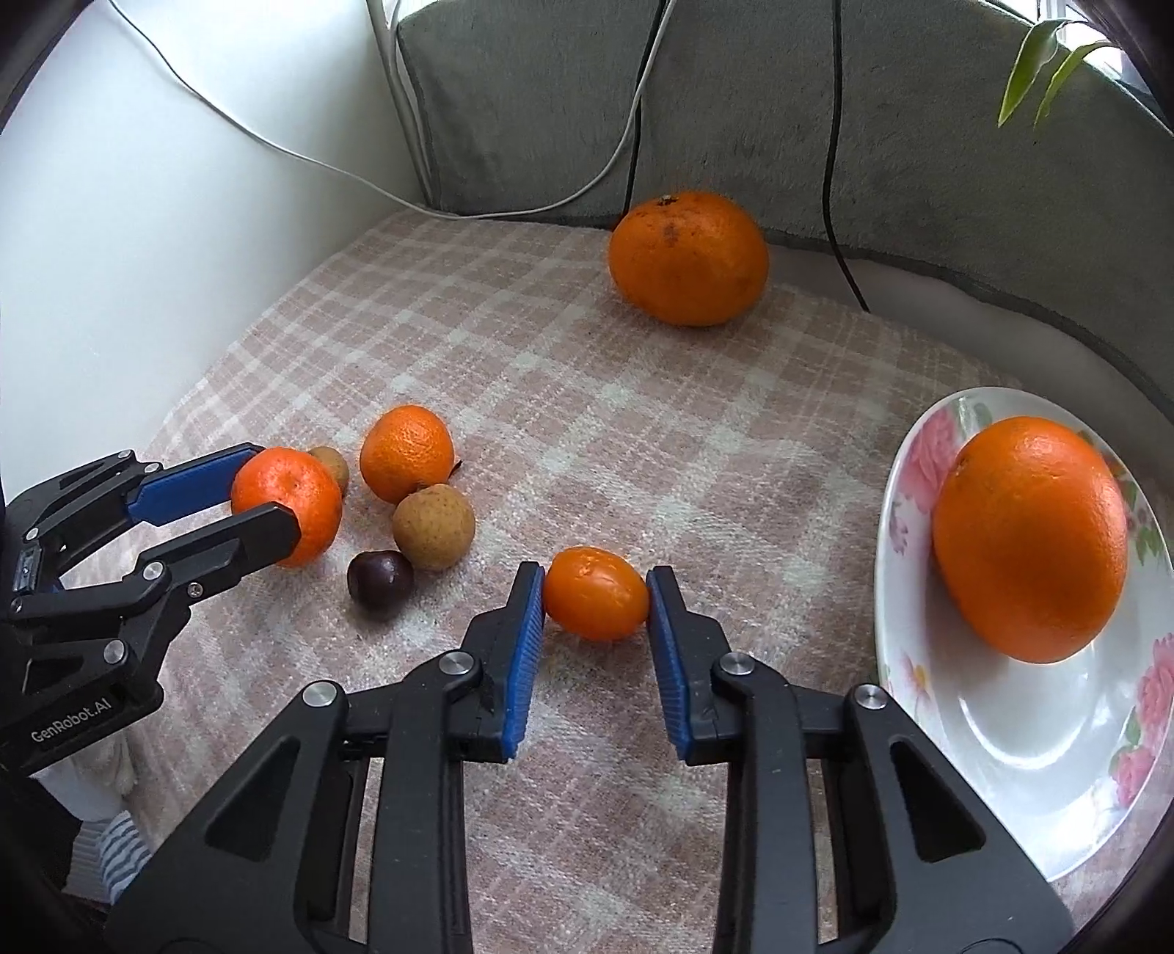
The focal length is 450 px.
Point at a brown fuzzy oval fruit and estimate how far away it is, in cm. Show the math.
Position in the image: (434, 525)
Edge pixels: (419, 491), (451, 565)
Apparent size = √((451 − 419)² + (565 − 491)²) = 81 px
True size ≈ 2.6 cm
Depth = focal length × true size / apparent size = 450 × 2.6 / 81 = 14.4 cm
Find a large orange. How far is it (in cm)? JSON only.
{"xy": [687, 256], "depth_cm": 16.6}
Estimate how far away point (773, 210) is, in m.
0.21
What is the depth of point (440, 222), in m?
0.32
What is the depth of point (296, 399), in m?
0.21
